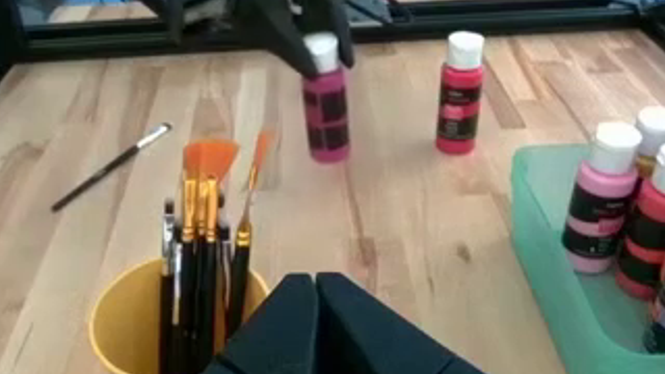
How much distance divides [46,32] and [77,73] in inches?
3.74

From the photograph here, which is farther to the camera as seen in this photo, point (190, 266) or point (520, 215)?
point (520, 215)

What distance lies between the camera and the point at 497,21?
0.782m

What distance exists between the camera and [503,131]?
2.021 feet

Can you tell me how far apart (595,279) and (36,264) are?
0.387 meters

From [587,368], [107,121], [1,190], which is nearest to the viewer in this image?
[587,368]

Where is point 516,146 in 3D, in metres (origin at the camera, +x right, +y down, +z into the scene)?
(0.155, -0.035, 0.596)

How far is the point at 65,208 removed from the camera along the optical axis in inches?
20.82

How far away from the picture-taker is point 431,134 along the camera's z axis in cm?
61.5

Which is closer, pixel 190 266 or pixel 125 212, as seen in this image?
pixel 190 266

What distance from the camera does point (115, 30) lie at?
2.581 feet

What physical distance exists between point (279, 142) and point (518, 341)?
0.282 meters

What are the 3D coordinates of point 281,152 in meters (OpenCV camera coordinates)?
(-0.046, -0.030, 0.593)

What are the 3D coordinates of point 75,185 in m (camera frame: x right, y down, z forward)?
(-0.219, -0.001, 0.553)

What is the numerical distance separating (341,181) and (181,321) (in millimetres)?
262

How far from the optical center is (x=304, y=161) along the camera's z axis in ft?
1.904

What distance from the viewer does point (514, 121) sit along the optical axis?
2.064 feet

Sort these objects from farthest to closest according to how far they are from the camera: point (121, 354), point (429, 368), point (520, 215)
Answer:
point (520, 215) → point (121, 354) → point (429, 368)

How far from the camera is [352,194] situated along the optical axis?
0.542 m

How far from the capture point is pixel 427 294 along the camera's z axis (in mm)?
450

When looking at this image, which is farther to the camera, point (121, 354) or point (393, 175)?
point (393, 175)

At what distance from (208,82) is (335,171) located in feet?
0.711

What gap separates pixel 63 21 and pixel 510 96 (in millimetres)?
553
